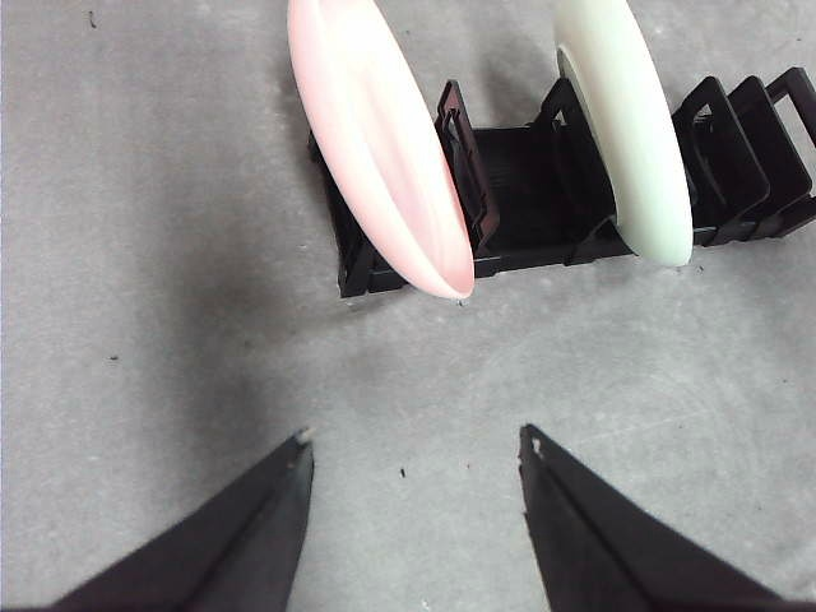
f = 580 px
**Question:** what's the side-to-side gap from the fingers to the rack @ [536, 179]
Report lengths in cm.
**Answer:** right by 9.0

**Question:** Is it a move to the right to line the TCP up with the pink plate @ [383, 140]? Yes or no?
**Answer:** No.

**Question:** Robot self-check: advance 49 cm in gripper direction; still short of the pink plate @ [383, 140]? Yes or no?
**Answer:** No.

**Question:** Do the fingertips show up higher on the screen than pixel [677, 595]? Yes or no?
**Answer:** Yes.

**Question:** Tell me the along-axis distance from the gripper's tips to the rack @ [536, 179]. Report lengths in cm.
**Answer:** 34.7

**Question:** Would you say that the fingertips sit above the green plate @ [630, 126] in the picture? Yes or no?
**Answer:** No.

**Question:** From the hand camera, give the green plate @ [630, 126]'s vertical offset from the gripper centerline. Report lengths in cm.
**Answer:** up by 5.3

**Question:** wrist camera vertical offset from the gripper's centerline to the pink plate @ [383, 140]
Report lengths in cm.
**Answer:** up by 4.4

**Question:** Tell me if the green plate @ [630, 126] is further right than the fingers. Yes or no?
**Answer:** Yes.

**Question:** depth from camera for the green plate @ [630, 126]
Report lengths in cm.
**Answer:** 29.9

